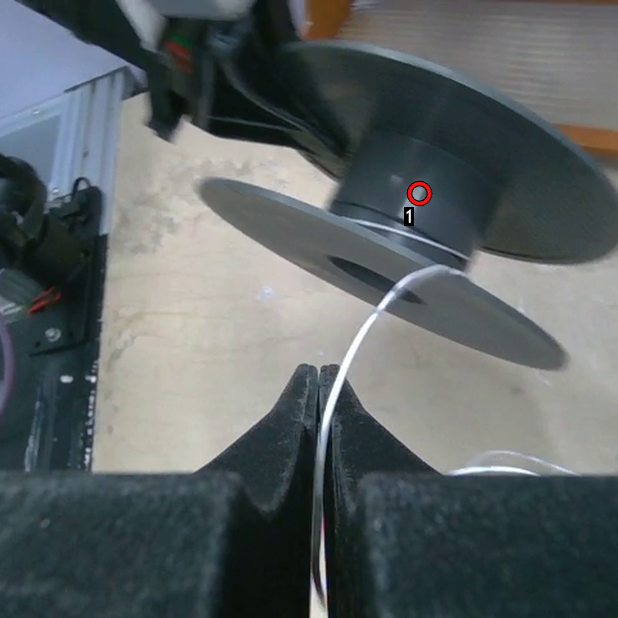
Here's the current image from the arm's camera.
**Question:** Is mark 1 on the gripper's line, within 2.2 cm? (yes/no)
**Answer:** no

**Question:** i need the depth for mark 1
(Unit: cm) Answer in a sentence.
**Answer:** Mark 1 has a depth from the camera of 24.8 cm.

